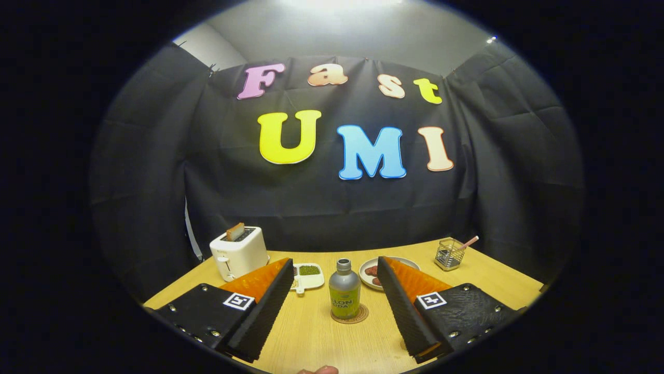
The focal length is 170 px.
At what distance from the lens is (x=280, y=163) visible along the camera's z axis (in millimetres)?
735

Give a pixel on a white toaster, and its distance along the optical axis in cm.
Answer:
[238,254], 39.3 cm

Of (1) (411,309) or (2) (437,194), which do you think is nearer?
(1) (411,309)

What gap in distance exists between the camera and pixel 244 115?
0.69 meters

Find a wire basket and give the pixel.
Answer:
[449, 254]

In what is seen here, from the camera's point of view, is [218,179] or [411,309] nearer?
[411,309]

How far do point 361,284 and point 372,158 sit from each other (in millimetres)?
620

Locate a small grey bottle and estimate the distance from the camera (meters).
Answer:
(345,291), 0.259 meters

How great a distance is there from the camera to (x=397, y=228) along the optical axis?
2.625ft

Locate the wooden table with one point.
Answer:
(312,337)

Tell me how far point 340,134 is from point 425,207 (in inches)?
23.71

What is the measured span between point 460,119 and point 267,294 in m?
1.26

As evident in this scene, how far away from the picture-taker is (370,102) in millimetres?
767

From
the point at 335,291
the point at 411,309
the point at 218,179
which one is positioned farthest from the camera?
the point at 218,179

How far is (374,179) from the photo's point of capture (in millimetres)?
779

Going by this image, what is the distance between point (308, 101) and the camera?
73.9 cm

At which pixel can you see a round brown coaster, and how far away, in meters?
(359,318), 0.284 meters

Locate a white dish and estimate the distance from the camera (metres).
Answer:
(308, 275), 0.507 metres

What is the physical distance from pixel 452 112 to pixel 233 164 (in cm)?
133.2

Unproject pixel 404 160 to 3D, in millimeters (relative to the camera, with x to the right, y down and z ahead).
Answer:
(335, -194, 795)

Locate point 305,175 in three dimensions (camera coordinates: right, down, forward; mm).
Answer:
(-145, -96, 749)

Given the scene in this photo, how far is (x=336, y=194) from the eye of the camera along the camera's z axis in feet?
2.51

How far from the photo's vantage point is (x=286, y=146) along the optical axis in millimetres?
742
